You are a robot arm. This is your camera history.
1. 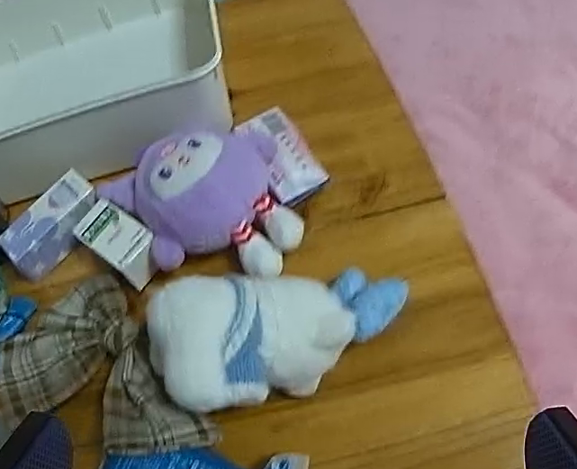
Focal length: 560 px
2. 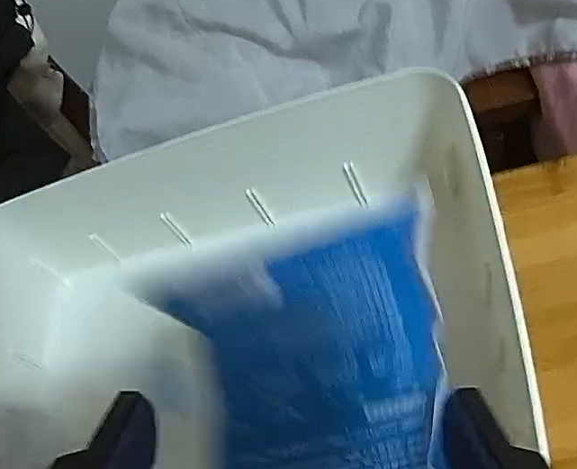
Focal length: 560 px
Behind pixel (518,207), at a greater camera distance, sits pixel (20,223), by 5.1 cm.
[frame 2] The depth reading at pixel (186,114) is 56.5 cm.
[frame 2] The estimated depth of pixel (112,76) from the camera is 61.5 cm.
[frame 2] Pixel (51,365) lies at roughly 35.5 cm from the camera.
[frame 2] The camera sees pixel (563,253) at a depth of 26.5 cm.
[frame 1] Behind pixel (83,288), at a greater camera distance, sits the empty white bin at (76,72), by 16.4 cm.
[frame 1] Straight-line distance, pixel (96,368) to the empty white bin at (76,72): 34.2 cm.
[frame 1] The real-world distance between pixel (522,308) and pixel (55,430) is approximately 44.6 cm.
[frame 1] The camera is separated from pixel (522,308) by 46.4 cm.
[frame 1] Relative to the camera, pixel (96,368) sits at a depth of 33.2 cm.
